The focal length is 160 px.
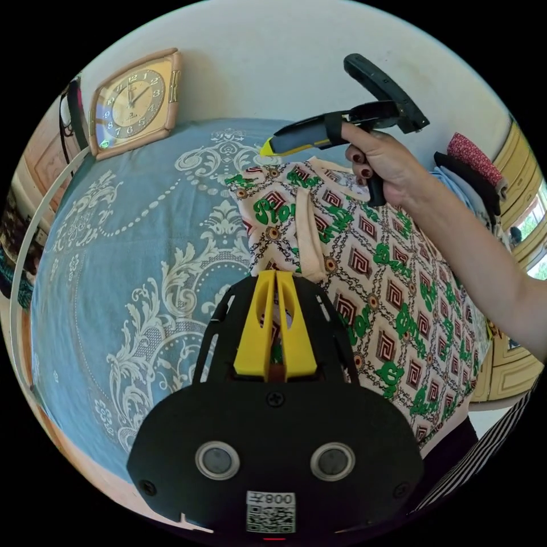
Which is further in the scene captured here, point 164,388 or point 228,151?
point 228,151

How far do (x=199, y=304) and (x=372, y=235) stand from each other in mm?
280

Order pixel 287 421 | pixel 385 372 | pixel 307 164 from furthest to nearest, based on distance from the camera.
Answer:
1. pixel 307 164
2. pixel 385 372
3. pixel 287 421

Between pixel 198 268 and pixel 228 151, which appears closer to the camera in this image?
pixel 198 268

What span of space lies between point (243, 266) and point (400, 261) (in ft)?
0.854

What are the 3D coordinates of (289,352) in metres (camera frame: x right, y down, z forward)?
(0.005, 0.034, 0.068)

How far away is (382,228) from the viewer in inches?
9.95

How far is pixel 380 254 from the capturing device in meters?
0.229

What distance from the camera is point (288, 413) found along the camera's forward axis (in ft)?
0.139

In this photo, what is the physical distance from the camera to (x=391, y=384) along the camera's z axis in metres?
0.156

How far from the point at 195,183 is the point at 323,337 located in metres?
0.299

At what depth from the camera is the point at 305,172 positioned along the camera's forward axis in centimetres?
27.0

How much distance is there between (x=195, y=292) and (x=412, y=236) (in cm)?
41.1

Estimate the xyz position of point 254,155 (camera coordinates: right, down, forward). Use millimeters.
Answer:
(-49, -263, 286)

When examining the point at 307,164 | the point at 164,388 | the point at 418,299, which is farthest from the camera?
the point at 307,164

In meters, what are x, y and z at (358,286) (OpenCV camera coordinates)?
(0.109, 0.012, 0.200)

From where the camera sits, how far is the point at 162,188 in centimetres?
22.0

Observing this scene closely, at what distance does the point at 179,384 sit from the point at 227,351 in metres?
0.128

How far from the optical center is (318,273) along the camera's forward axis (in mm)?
188

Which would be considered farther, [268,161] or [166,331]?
[268,161]

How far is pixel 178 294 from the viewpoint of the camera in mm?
165

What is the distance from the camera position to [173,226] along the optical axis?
196 mm

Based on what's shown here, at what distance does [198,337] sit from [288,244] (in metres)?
0.154
